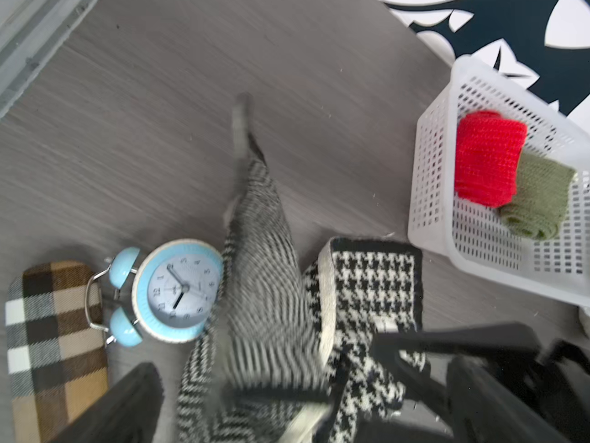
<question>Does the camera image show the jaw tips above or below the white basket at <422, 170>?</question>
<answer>Below.</answer>
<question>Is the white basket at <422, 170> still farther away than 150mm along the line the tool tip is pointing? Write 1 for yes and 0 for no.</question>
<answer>1</answer>
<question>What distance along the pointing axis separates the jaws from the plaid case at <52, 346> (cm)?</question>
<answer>10.3cm.</answer>
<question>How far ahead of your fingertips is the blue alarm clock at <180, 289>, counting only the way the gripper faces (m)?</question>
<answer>0.148m.</answer>
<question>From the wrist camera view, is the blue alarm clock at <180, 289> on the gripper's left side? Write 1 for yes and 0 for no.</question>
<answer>1</answer>
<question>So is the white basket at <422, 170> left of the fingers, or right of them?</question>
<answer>Right.</answer>
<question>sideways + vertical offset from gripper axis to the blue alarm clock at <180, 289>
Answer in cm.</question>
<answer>10.2cm left, then 9.3cm down.</answer>
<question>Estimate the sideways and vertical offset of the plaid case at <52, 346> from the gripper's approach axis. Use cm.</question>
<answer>18.8cm left, then 10.7cm down.</answer>
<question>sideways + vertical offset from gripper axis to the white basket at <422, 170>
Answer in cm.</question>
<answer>17.9cm right, then 6.3cm down.</answer>
